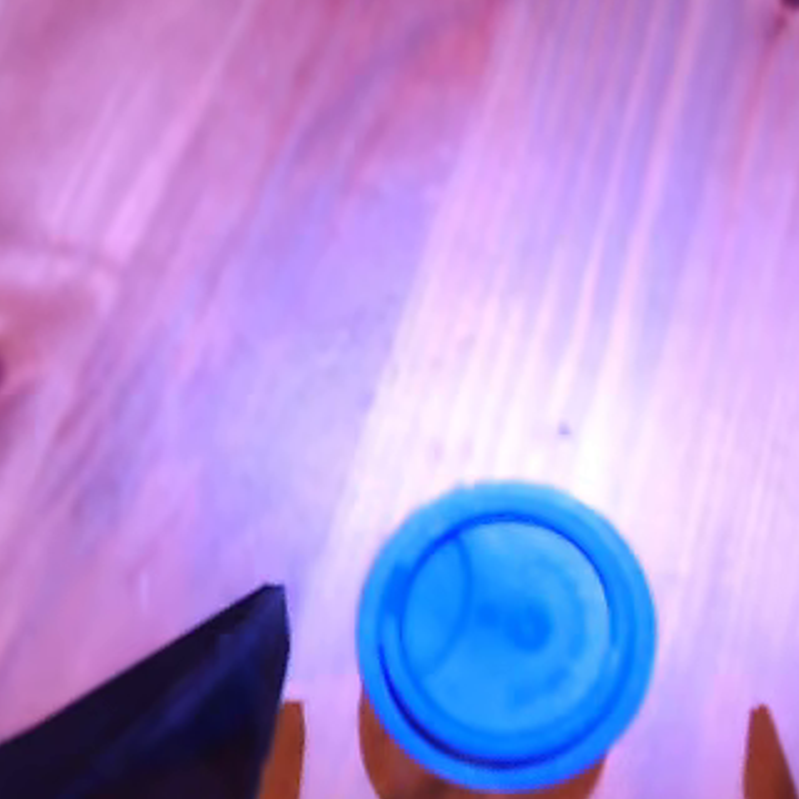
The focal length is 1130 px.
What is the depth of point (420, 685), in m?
0.133
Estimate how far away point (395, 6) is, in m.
0.210
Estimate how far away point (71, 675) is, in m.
0.167
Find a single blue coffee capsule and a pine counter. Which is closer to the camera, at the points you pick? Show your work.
Single blue coffee capsule: pixel (508, 630), depth ≈ 13.6 cm
Pine counter: pixel (218, 131), depth ≈ 19.9 cm
Comparison: 13.6 < 19.9
Answer: single blue coffee capsule
